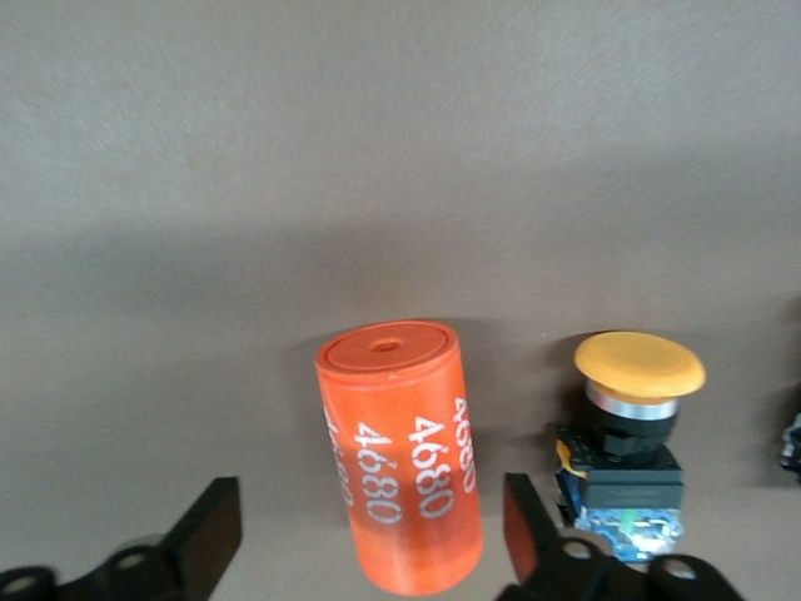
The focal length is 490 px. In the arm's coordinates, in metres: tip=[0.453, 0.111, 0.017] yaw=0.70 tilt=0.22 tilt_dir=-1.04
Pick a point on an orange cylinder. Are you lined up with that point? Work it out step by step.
Orange cylinder: at (401, 462)
Where the gripper would land: (374, 489)
Error right in the picture ≈ 0.010 m
Error up in the picture ≈ 0.021 m
Picture right, in the arm's axes = (cos(yaw), sin(yaw)) = (cos(0.70), sin(0.70)) = (0.765, 0.644)
Picture up, in the arm's axes = (-sin(yaw), cos(yaw)) = (-0.644, 0.765)
Move = error right × picture right + error up × picture up = 0.010 × (0.765, 0.644) + 0.021 × (-0.644, 0.765) = (-0.006, 0.023) m
Goal = tip + move = (0.453, 0.111) + (-0.006, 0.023) = (0.447, 0.134) m
Distance to move = √((-0.006)² + 0.023²) = 0.024 m
Lined up (within 0.02 m)? 0.024 ≥ 0.02, so no
